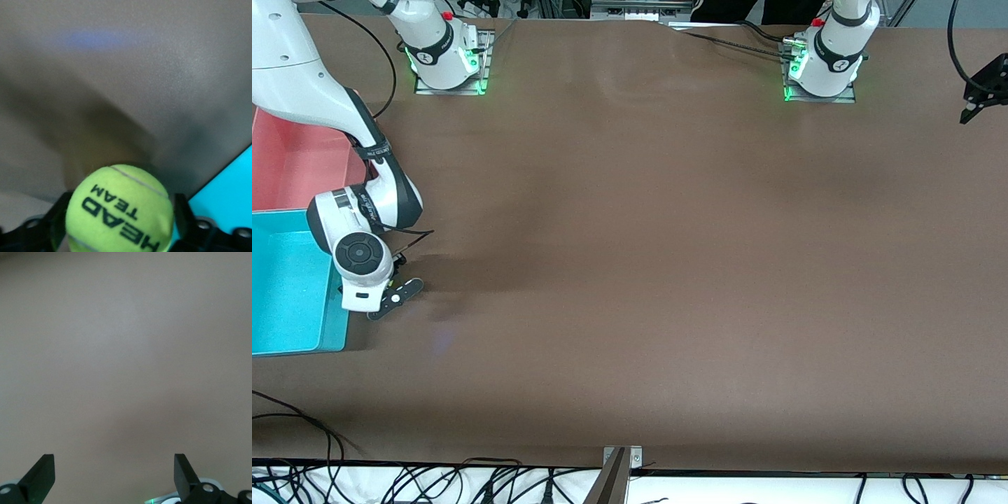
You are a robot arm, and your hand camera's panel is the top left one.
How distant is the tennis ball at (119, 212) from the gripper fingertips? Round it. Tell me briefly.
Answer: Around 5 cm to the tennis ball at (119, 212).
